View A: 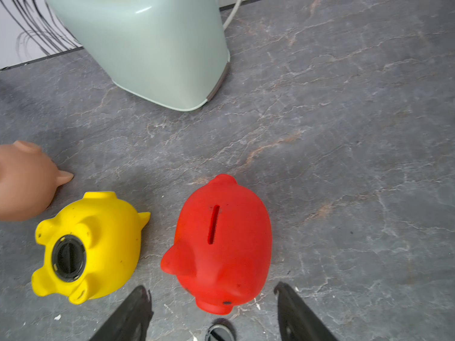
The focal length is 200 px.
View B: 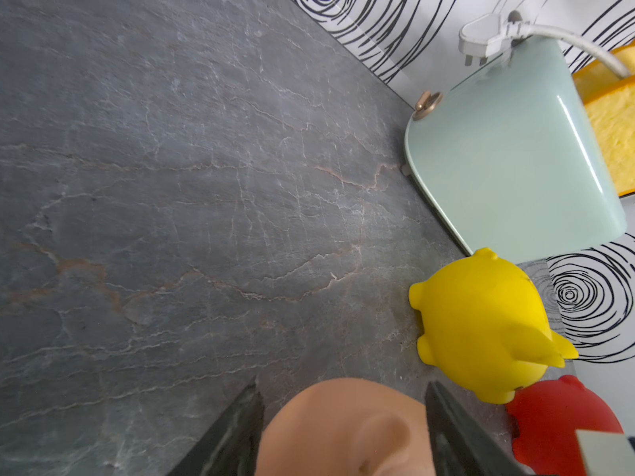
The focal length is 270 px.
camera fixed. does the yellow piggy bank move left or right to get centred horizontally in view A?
Right.

